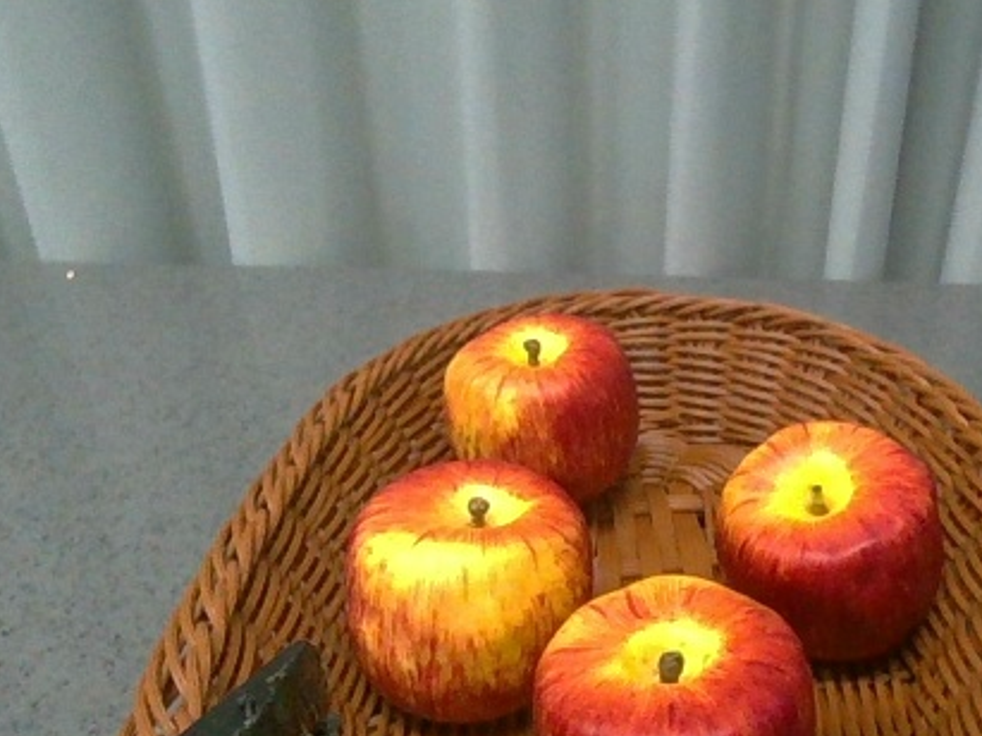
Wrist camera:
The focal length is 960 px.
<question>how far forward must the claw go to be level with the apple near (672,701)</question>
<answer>The apple near (672,701) is 7.2 cm ahead.</answer>
